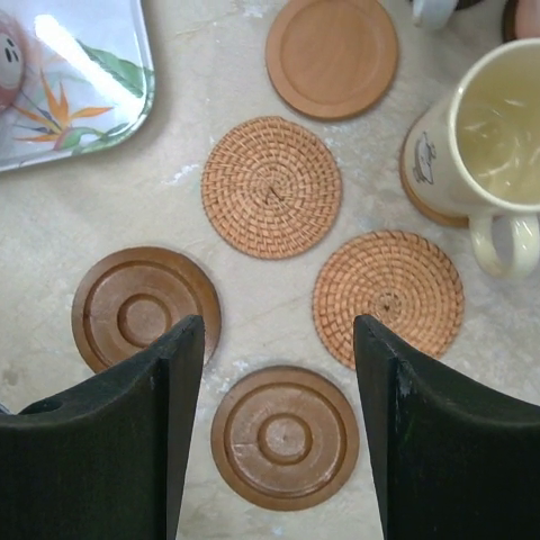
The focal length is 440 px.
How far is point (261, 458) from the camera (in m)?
0.330
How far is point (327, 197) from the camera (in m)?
0.311
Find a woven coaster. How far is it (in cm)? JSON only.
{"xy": [270, 179], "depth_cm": 31.1}
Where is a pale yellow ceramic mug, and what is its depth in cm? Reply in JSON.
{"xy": [523, 137], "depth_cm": 28.2}
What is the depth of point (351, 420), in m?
0.321
